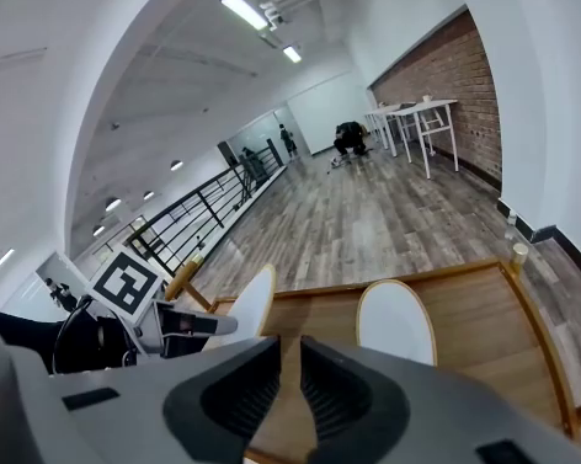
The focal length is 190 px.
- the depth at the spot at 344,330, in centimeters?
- 26.7 centimeters
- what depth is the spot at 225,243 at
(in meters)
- 3.020 meters
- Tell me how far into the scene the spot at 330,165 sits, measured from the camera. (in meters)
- 4.114 meters
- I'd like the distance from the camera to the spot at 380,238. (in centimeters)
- 138.6 centimeters
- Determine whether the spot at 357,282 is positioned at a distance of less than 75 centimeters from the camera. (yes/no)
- no
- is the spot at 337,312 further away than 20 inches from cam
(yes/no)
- no
